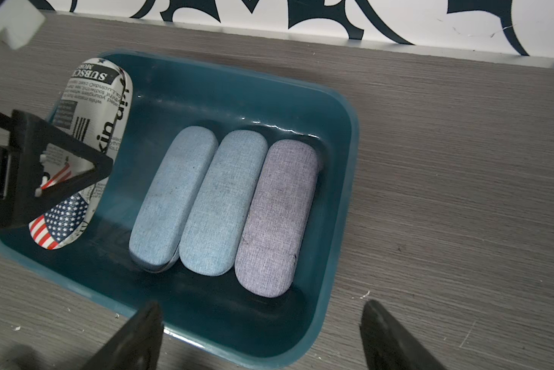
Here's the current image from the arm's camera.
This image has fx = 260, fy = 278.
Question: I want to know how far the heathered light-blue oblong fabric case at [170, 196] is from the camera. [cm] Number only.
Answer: 28.1

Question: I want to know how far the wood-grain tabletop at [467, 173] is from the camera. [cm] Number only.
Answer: 29.4

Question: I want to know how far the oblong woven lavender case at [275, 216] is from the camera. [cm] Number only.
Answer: 25.3

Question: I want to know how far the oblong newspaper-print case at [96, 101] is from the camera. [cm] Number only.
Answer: 23.6

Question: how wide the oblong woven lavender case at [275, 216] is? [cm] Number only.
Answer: 5.8

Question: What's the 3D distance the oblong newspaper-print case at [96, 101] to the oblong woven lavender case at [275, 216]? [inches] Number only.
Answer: 7.7

